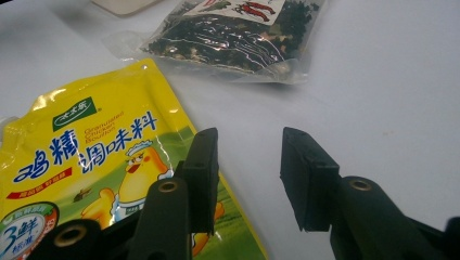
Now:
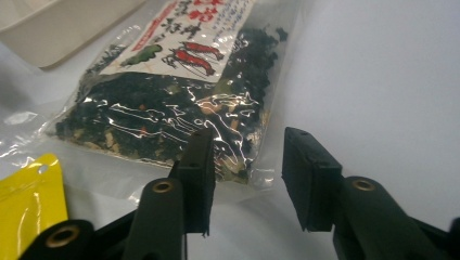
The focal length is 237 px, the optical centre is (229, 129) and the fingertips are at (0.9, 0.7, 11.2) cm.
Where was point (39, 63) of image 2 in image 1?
[118, 11]
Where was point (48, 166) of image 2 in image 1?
[149, 65]
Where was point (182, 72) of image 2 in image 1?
[247, 17]
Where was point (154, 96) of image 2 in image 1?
[228, 29]
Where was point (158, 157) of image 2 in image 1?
[229, 64]
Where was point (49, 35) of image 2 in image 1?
out of view
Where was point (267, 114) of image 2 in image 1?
[303, 47]
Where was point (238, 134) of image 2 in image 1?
[285, 54]
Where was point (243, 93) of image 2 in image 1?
[289, 33]
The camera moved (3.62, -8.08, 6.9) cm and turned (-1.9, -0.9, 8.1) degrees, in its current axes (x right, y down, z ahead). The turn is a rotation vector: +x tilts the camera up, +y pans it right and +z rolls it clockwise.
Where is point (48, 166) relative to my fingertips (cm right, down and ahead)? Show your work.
Match in image 1: (149, 65)
Lens distortion: small
Corrected for the turn = (149, 65) rotated by (1.9, 0.9, -8.1) degrees = (144, 69)
Parallax in y = 69 - 166 = -97 px
Pixels from centre = 69 - 129 = -60 px
Depth = (focal length * move down - pixels from centre * move ahead) / parallax = (237 * (-8.08) - (-60) * 6.9) / (-97) = (-1914.96 - (-414)) / (-97) = -1500.96 / (-97) = 15.5 cm
Right of the camera ~ -12.0 cm
Down from the camera ~ 2.4 cm
From the fingertips = (right, down, depth) - fingertips = (-12.0, 2.4, 15.5) - (0.9, 0.7, 11.2) = (-12.9, 1.7, 4.3) cm
Between the fingers? no
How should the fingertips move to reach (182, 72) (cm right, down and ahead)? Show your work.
Match in image 1: (247, 17)
Lens distortion: small
Corrected for the turn = (247, 17) rotated by (1.9, 0.9, -8.1) degrees = (234, 5)
Parallax in y = 5 - 72 = -67 px
Pixels from centre = 5 - 129 = -124 px
Depth = (focal length * move down - pixels from centre * move ahead) / parallax = (237 * (-8.08) - (-124) * 6.9) / (-67) = (-1914.96 - (-855.6)) / (-67) = -1059.36 / (-67) = 15.8 cm
Right of the camera = (x - centre x) * depth / focal length = (182 - 229) * 15.8 / 237 = -3.1 cm
Down from the camera = (y - centre y) * depth / focal length = (72 - 129) * 15.8 / 237 = -3.8 cm
From the fingertips = (right, down, depth) - fingertips = (-3.1, -3.8, 15.8) - (0.9, 0.7, 11.2) = (-4.0, -4.5, 4.6) cm
Between the fingers? no
